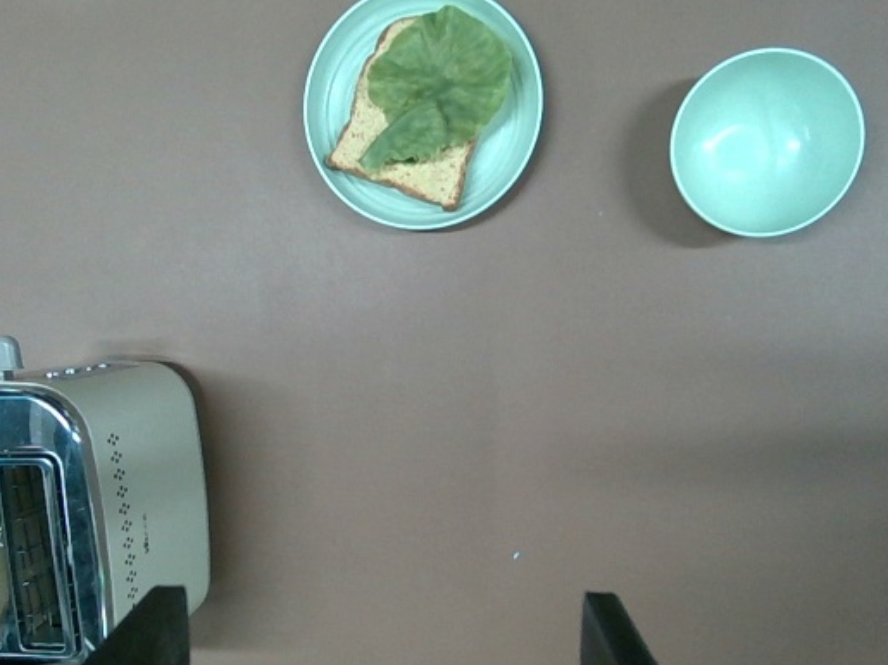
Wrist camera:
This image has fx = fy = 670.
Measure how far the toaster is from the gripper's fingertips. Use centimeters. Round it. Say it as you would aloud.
Thirty-seven centimetres
